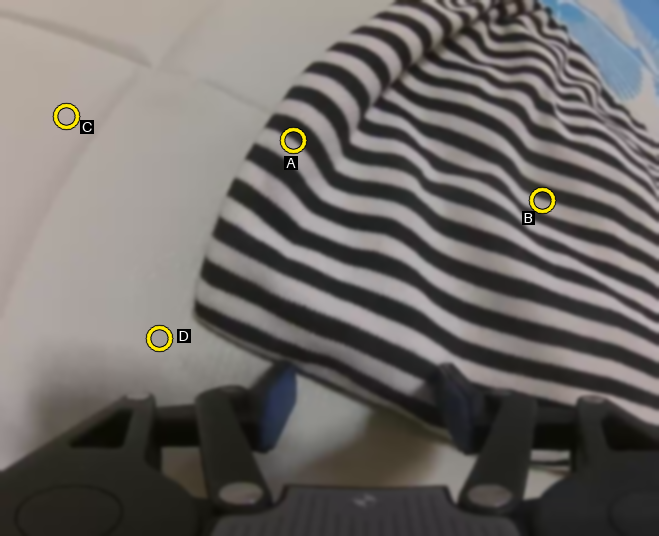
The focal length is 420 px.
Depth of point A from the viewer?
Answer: ~6.5 in
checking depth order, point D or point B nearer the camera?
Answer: point D
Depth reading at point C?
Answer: ~6.5 in
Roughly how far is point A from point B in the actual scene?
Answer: ~4.9 in
